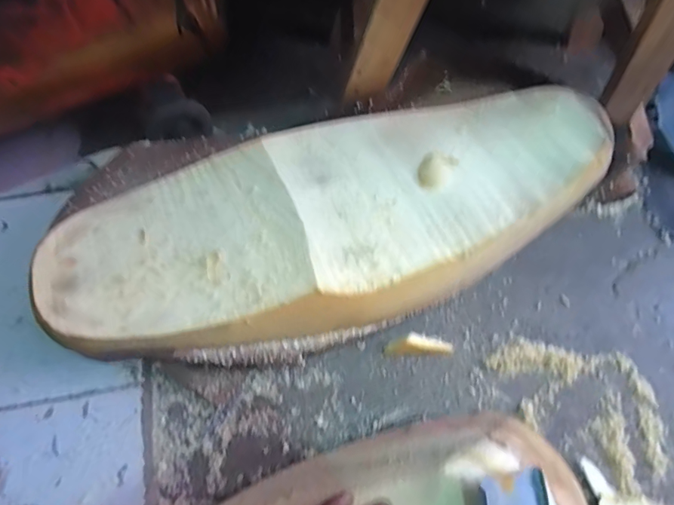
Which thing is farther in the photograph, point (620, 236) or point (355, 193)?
point (620, 236)

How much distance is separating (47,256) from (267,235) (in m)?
0.250

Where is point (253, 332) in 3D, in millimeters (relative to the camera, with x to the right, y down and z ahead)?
(-94, 90, 496)

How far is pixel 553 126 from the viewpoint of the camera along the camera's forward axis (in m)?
0.542

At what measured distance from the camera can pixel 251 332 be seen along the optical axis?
1.624 ft

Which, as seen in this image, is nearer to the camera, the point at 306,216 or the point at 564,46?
the point at 306,216

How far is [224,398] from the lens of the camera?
0.528 metres

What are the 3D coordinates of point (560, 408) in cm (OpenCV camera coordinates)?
(26.5, 18.6, 53.0)

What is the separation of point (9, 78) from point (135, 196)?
0.174 meters

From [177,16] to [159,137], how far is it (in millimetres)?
164

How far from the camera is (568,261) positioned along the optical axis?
1.998ft

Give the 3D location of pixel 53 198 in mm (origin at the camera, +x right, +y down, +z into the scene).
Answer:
(-411, -78, 632)

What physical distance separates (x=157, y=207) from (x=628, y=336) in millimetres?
611

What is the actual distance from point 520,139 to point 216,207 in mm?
382

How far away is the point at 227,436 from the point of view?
51.7 cm

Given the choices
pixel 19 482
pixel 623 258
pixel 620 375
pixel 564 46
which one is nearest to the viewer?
pixel 19 482

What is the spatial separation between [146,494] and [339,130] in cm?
49.4

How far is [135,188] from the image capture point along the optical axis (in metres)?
0.549

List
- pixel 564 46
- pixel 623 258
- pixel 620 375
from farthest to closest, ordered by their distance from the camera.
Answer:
pixel 564 46, pixel 623 258, pixel 620 375

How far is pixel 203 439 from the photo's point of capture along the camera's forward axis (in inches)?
20.36

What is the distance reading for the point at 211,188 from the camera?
21.17 inches

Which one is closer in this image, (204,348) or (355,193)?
(204,348)

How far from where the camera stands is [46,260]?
495 mm
